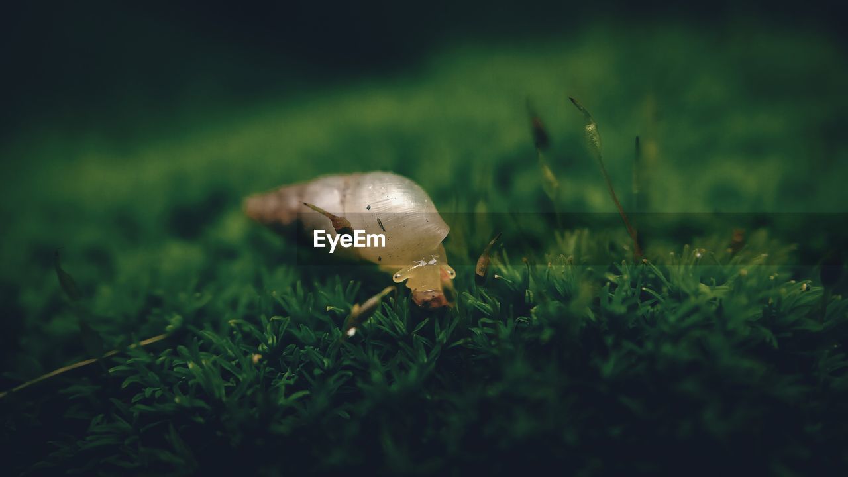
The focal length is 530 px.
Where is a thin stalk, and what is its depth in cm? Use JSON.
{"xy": [599, 159], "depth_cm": 4.6}
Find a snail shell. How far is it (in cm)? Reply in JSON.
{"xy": [370, 217], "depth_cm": 4.9}
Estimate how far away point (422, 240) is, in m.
0.049
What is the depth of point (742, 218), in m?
0.059
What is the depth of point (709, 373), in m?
0.036
